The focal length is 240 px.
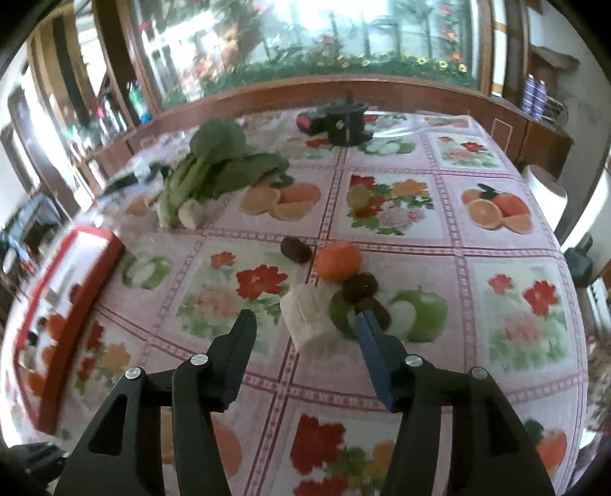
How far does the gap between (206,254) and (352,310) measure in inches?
5.53

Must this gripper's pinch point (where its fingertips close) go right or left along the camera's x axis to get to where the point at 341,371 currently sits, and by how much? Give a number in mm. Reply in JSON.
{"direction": "right", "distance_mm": 23}

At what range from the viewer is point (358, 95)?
84.3 cm

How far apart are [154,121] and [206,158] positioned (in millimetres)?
1254

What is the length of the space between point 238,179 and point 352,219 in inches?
5.96

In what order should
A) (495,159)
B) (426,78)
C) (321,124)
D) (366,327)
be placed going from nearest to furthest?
(366,327)
(495,159)
(321,124)
(426,78)

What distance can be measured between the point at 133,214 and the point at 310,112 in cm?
32.7

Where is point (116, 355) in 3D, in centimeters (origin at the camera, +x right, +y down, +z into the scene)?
(-17.2, 9.3, 15.0)

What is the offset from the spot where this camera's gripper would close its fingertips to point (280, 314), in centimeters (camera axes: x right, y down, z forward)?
(-1.8, 0.7, 3.4)

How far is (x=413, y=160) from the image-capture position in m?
0.26

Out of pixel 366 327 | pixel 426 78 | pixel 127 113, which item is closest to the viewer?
pixel 366 327

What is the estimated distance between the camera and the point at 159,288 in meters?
0.19

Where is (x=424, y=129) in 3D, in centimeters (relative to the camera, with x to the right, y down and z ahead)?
(19.5, -20.1, 30.3)

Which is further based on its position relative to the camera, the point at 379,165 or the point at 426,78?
the point at 426,78

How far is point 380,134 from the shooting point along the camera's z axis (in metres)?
0.31

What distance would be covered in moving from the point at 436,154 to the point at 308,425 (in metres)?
0.32

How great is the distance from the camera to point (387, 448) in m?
0.10

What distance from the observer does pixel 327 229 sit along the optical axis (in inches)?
8.19

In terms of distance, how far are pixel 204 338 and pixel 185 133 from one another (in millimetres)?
521

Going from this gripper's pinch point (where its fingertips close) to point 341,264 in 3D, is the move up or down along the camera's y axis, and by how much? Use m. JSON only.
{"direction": "up", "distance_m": 0.030}

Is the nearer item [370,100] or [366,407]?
[366,407]

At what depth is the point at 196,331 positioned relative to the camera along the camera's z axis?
16.1cm

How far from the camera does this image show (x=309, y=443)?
105 mm

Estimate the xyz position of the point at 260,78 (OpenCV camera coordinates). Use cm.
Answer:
(-20.8, -84.6, 88.2)

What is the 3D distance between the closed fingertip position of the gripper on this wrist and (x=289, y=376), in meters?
0.04

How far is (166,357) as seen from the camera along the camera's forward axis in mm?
149

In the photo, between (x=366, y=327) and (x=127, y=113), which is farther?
(x=127, y=113)
